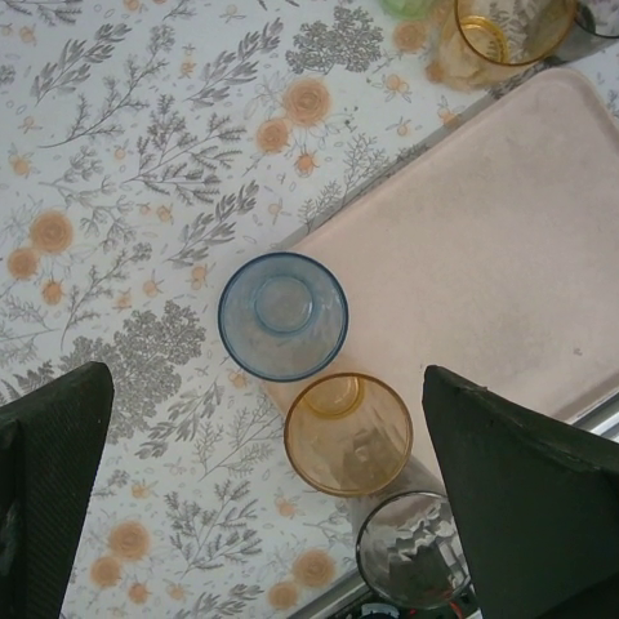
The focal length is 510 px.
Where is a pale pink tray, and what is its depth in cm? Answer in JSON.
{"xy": [511, 261], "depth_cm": 44.9}
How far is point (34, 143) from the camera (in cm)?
46.2
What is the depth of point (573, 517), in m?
0.076
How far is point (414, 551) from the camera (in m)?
0.337
